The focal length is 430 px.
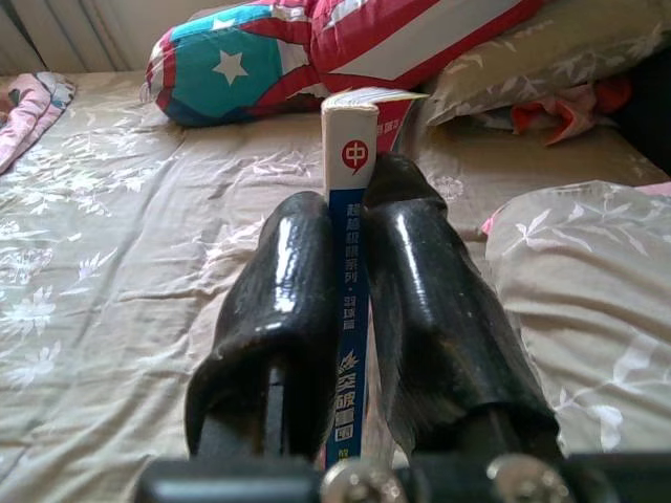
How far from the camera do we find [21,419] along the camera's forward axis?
47.5cm

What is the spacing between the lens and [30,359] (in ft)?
1.76

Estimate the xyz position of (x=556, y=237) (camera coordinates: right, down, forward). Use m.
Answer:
(0.262, -0.012, 0.486)

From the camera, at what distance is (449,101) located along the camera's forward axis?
759 millimetres

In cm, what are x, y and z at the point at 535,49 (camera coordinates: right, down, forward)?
(35.7, -34.9, 72.9)

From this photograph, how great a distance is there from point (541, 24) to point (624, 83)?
0.735 feet

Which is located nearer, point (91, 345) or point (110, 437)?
point (110, 437)

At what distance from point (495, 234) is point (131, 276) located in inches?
21.25

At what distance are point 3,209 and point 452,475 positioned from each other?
98.7 cm

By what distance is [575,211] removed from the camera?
0.51 m

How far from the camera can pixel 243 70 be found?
2.953ft

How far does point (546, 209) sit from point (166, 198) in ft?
2.10

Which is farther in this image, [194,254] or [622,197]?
[194,254]

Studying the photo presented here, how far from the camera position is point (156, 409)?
0.47 meters

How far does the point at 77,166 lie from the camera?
2.946ft

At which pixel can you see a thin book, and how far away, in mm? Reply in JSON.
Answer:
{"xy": [351, 189], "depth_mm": 84}

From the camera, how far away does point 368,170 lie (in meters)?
0.08

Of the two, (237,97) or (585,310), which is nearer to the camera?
(585,310)
